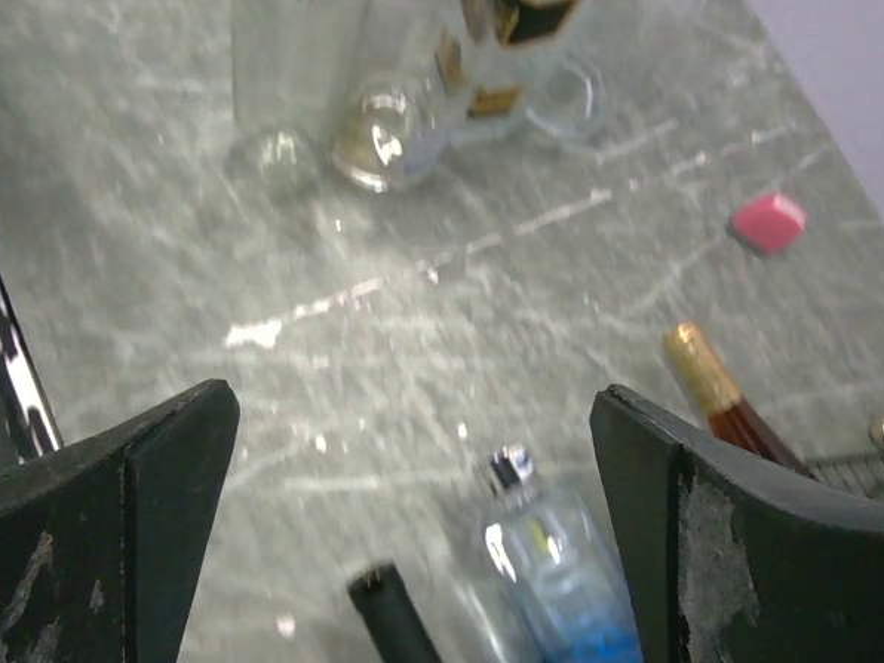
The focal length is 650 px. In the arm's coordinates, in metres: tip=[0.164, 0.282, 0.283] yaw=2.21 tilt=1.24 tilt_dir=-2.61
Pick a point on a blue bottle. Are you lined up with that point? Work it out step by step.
Blue bottle: at (551, 555)
Where the gripper would land if lowered straight down: (307, 493)
Error right in the image ≈ 0.126 m
Error up in the image ≈ -0.036 m
Image right, in the arm's axes = (cos(yaw), sin(yaw)) = (cos(2.21), sin(2.21)) = (-0.597, 0.803)
Image up, in the arm's axes = (-sin(yaw), cos(yaw)) = (-0.803, -0.597)
Move = error right × image right + error up × image up = 0.126 × (-0.597, 0.803) + (-0.036) × (-0.803, -0.597) = (-0.046, 0.123) m
New position = tip + move = (0.164, 0.282) + (-0.046, 0.123) = (0.118, 0.405) m
Length of the move = √((-0.046)² + 0.123²) = 0.131 m
Lined up (within 0.02 m)? 0.131 ≥ 0.02, so no
